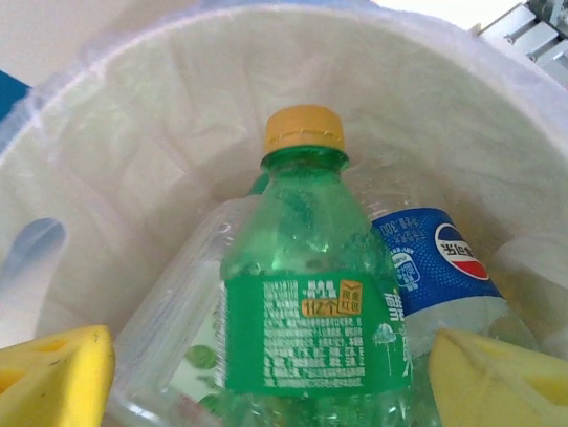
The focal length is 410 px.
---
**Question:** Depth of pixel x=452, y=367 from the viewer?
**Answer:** Approximately 3.4 inches.

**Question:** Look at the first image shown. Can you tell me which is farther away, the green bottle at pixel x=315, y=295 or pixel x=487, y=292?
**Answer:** The more distant is pixel x=487, y=292.

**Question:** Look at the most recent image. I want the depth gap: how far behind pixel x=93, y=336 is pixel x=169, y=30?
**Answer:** About 3.2 inches.

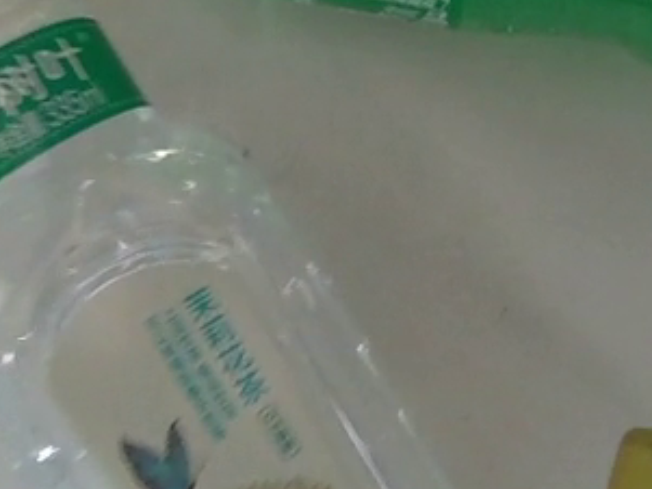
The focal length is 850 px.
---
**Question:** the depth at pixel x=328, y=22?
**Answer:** Estimated at 6.8 inches.

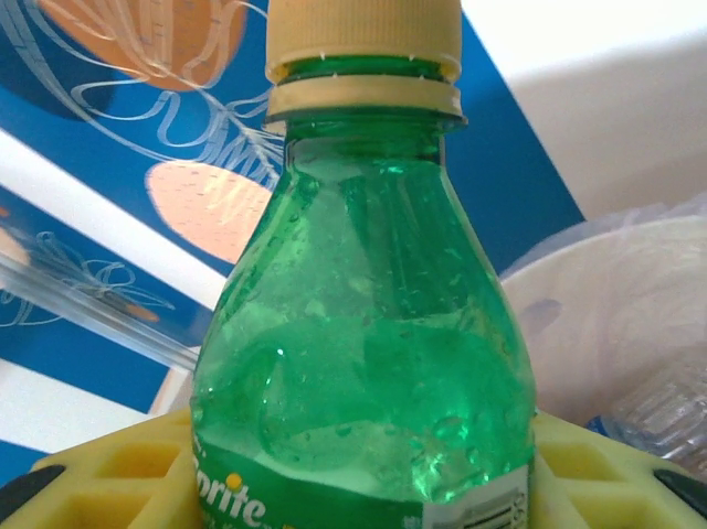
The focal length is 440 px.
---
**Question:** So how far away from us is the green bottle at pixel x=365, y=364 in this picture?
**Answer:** I'd say 2.4 inches.

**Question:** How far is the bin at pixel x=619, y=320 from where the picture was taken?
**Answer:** It's roughly 10.4 inches from the lens.

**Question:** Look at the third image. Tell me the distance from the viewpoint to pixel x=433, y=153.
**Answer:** The camera is 3.1 inches from pixel x=433, y=153.

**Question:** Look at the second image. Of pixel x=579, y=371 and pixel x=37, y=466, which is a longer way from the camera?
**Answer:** The farther one is pixel x=579, y=371.

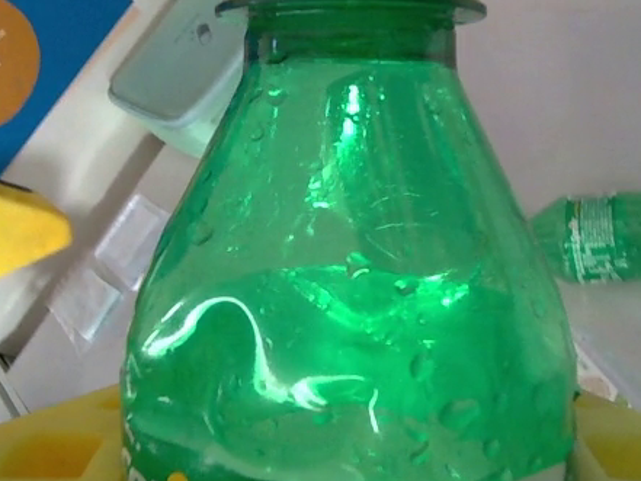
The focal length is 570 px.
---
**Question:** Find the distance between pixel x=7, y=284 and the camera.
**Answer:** Close to 30.2 inches.

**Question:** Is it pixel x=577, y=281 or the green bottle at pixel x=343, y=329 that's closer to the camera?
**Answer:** The green bottle at pixel x=343, y=329, by the look of it.

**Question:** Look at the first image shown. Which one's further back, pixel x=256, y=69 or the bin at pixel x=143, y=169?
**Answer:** The bin at pixel x=143, y=169 is deeper.

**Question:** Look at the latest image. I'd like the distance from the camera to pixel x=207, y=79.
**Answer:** It's about 24.9 inches away.

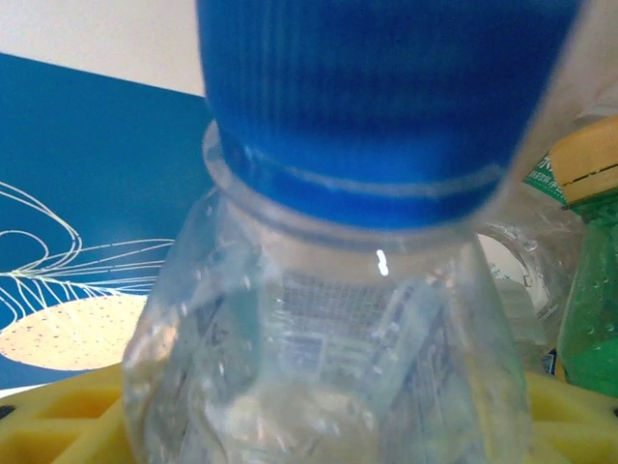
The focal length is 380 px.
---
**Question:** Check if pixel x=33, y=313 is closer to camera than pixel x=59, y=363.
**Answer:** Yes.

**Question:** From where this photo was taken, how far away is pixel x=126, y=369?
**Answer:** Close to 3.1 inches.

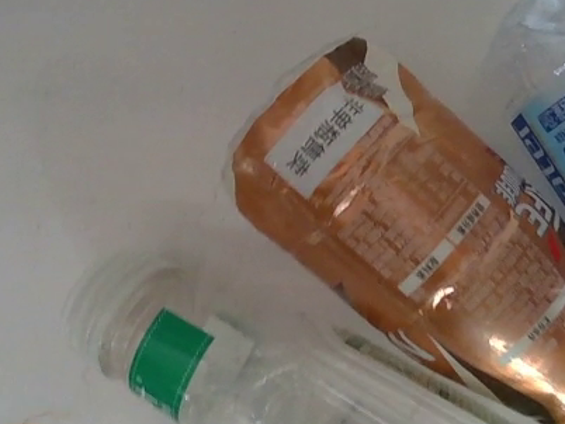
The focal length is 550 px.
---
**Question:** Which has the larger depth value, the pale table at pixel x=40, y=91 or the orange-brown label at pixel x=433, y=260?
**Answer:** That would be the pale table.

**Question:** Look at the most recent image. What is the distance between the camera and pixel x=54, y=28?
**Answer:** It's 8.4 inches away.

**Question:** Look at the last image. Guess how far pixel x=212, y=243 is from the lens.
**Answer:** It's roughly 7.7 inches from the lens.

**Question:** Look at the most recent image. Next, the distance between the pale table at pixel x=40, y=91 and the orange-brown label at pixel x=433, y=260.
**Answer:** Roughly 6.4 inches.

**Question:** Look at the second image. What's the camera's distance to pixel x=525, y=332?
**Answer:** Somewhere near 7.5 inches.

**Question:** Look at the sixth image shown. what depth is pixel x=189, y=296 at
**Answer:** Around 7.7 inches.

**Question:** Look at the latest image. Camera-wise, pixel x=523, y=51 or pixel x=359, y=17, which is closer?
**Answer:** Should be pixel x=523, y=51.

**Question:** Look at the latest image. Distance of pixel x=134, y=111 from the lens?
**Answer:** Close to 8.1 inches.

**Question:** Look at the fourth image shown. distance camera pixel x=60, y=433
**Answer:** 3.0 inches from the camera.

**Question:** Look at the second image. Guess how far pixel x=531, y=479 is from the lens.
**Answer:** Depth: 7.7 inches.

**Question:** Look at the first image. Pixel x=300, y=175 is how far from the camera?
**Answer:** Approximately 5.4 inches.

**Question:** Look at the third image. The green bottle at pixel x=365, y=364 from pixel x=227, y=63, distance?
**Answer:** The distance is about 10.9 inches.

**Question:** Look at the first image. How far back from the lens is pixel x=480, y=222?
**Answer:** It's roughly 6.1 inches from the lens.

